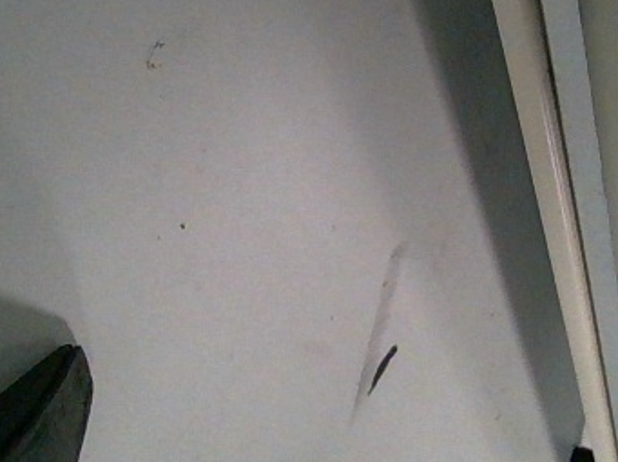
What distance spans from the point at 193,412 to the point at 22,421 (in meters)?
0.041

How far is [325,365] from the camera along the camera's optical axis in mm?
150

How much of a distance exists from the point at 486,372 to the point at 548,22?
130 mm

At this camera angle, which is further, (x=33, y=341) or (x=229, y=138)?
(x=229, y=138)

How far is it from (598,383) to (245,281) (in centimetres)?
12.8

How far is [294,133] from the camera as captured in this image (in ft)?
0.422

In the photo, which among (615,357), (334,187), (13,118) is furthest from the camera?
(615,357)

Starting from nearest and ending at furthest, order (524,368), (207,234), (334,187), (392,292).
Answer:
(207,234) → (334,187) → (392,292) → (524,368)

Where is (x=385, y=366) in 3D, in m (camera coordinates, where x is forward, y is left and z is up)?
(0.170, -0.018, -0.032)

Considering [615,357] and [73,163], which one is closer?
[73,163]

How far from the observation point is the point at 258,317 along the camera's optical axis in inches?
5.09

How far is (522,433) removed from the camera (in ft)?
0.858

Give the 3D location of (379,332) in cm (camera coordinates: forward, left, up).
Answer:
(16.5, -1.6, -2.3)

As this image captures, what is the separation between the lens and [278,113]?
124 millimetres

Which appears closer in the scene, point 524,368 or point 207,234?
point 207,234

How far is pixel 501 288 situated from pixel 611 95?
101mm

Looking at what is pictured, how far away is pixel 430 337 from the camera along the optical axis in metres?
0.188

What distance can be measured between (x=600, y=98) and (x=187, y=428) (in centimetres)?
9.4

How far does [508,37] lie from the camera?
12.8 centimetres

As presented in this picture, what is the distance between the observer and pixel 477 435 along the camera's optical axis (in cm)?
22.7

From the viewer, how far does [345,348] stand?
15.5cm

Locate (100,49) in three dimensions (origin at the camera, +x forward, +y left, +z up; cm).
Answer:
(9.3, 2.7, 2.4)
